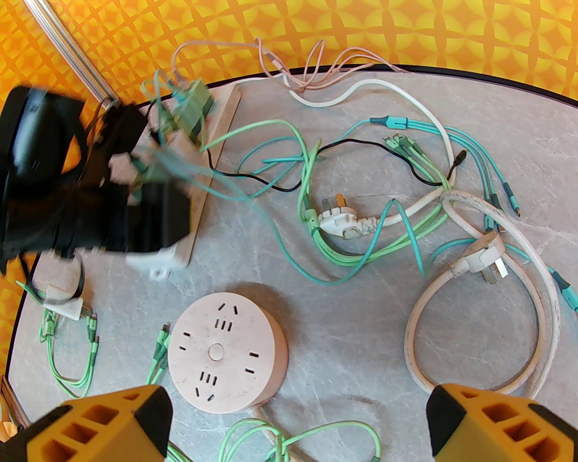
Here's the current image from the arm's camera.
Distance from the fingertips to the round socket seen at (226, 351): 0.141 m.
